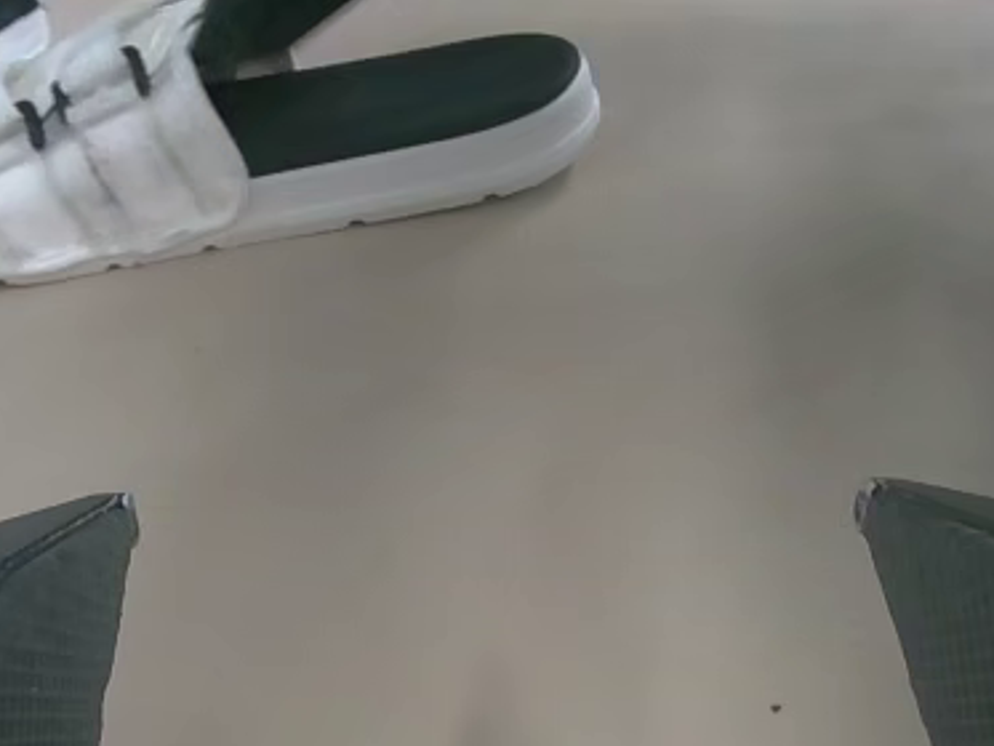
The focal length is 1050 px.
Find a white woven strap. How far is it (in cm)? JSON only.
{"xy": [97, 139], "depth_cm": 30.0}
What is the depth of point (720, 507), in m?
0.207
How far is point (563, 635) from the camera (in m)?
0.190
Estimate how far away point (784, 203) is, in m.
0.291
